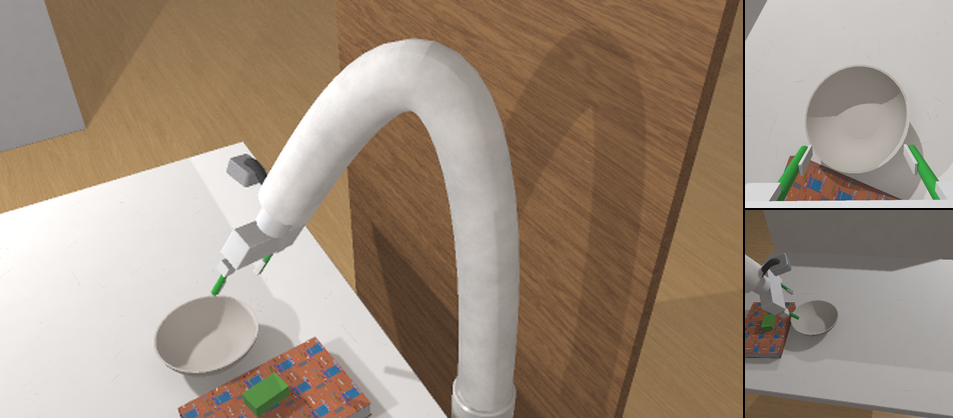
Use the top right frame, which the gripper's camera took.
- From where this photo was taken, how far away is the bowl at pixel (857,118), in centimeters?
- 31.4cm
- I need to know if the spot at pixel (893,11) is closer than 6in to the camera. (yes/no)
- No
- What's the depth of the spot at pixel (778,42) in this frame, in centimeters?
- 41.9cm
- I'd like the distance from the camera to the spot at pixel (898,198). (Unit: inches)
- 10.5in
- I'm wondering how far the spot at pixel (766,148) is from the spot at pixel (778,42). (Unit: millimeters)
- 225mm
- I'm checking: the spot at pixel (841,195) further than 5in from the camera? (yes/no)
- Yes
